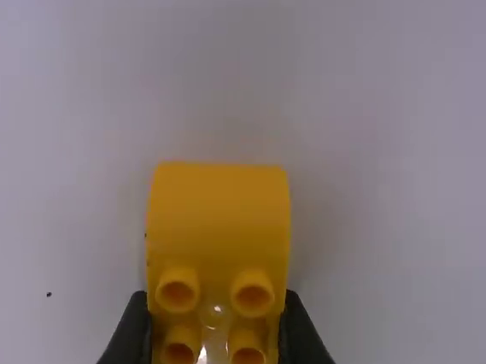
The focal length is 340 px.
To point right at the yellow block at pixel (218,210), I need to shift 0.000 meters to the right and 0.039 meters up.
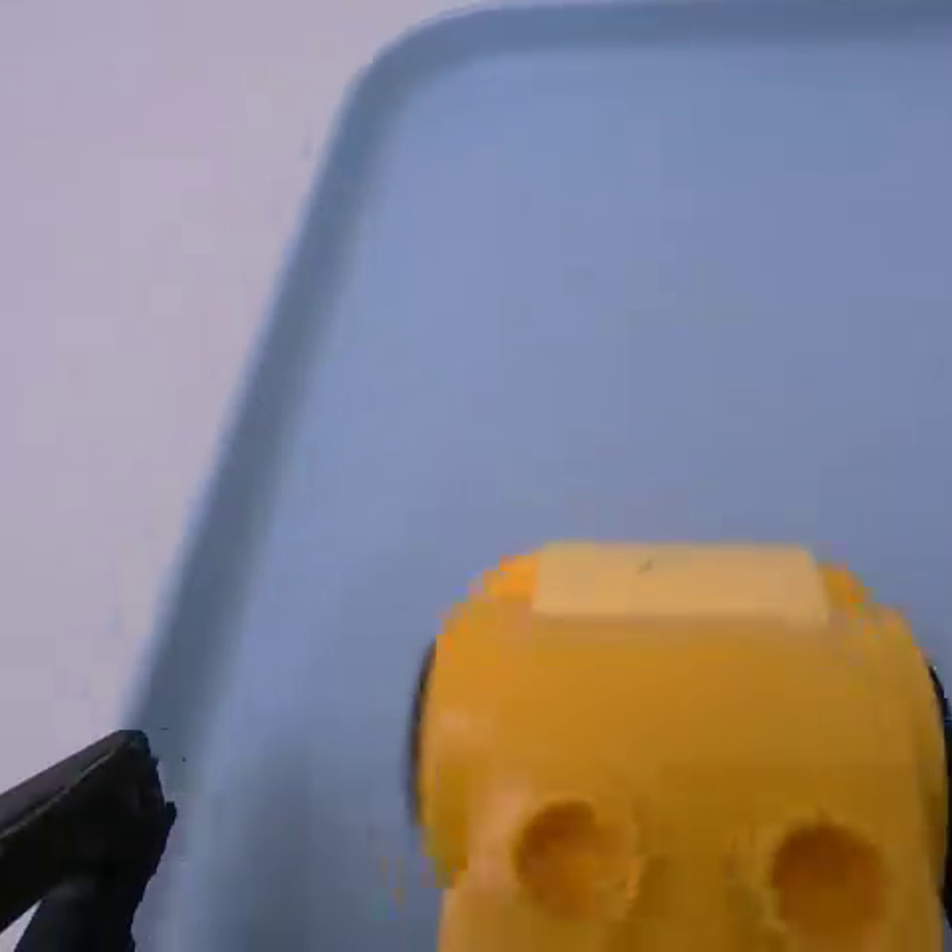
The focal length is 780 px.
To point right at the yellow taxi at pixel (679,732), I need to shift 0.013 meters to the right and 0.021 meters up.
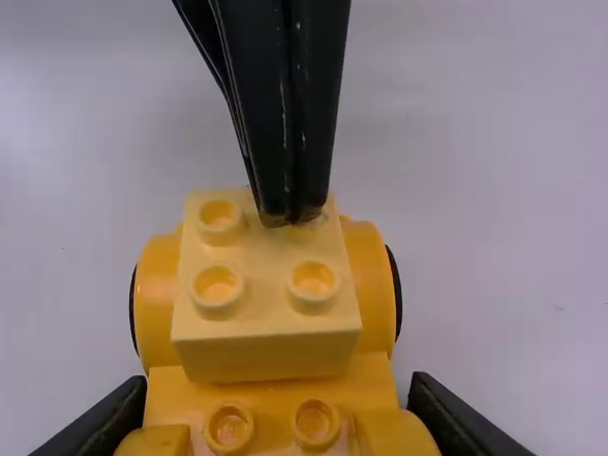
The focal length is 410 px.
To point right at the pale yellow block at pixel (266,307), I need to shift 0.003 meters to the left and 0.033 meters up.
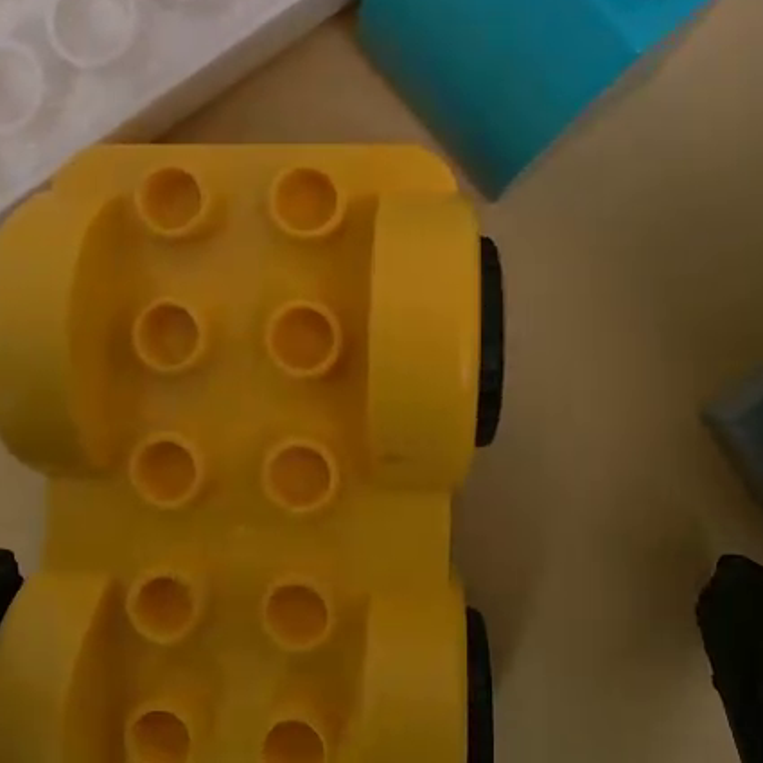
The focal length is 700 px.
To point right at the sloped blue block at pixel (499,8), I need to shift 0.016 meters to the right and 0.072 meters up.
